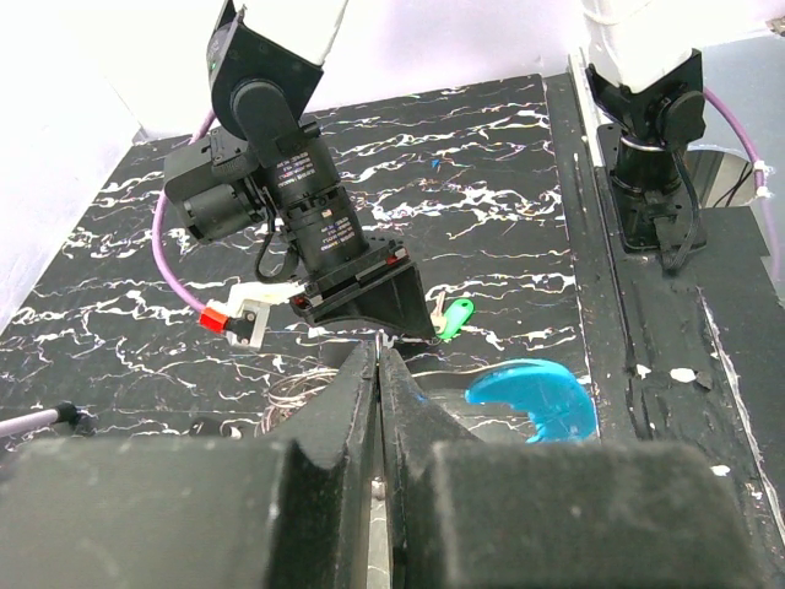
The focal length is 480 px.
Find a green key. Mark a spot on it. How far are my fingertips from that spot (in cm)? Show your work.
Where the fingertips would meet: pixel (377, 357), depth ≈ 14.9 cm
Green key: pixel (461, 307), depth ≈ 46.2 cm
Ahead = object depth − fingertip depth = 46.2 − 14.9 = 31.3 cm
Right of the fingertips ≈ 7.7 cm
Down from the fingertips ≈ -1.0 cm
Straight-line distance = √(ahead² + right² + down²) = √(31.3² + 7.7² + (-1.0)²) = 32.2 cm
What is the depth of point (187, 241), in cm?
64.1
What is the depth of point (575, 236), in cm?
49.2
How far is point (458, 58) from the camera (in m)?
0.707
